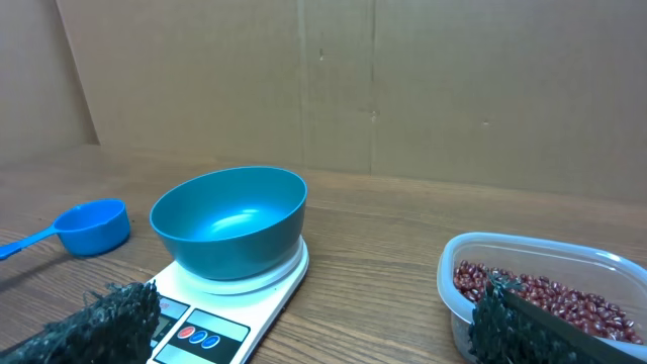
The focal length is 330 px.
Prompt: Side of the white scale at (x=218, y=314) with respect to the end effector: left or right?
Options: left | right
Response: left

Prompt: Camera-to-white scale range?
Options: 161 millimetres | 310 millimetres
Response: 310 millimetres

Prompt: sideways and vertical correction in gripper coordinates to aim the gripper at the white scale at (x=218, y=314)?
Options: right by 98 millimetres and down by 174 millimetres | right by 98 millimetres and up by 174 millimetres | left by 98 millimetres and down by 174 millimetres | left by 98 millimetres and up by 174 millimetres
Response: left by 98 millimetres and down by 174 millimetres

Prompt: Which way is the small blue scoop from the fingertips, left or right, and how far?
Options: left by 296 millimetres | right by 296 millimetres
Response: left by 296 millimetres

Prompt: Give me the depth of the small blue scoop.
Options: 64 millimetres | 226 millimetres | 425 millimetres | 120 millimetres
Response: 425 millimetres

